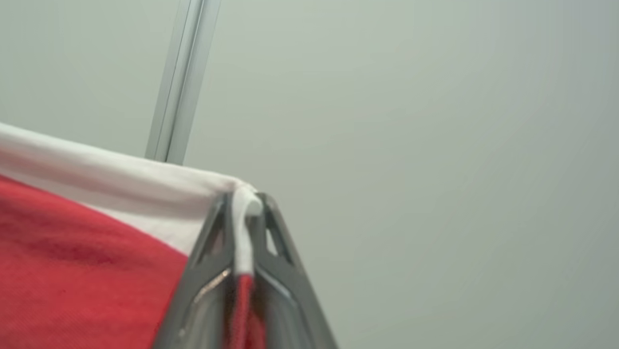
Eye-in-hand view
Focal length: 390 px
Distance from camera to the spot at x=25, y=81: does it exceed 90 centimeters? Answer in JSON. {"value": false}
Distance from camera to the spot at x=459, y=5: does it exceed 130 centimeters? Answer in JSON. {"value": false}
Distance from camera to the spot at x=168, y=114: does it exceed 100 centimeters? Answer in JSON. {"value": false}
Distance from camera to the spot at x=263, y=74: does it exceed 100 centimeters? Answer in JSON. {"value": false}
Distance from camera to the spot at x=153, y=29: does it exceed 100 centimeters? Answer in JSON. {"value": false}
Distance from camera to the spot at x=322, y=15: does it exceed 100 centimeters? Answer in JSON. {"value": false}
